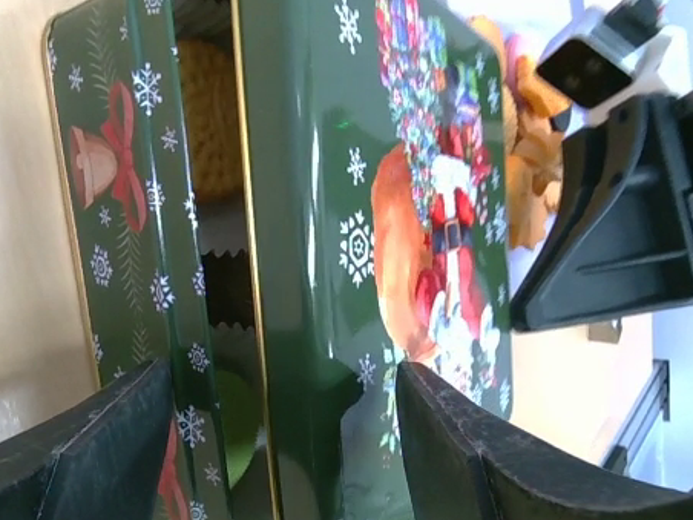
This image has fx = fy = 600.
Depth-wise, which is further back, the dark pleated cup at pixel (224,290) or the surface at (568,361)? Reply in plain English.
It's the surface at (568,361).
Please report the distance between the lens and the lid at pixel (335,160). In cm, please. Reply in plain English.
That's 13.7 cm.
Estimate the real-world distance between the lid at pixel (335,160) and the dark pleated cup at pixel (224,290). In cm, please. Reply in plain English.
Close to 4.3 cm.
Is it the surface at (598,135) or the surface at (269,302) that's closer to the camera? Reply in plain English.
The surface at (269,302) is nearer the lens.
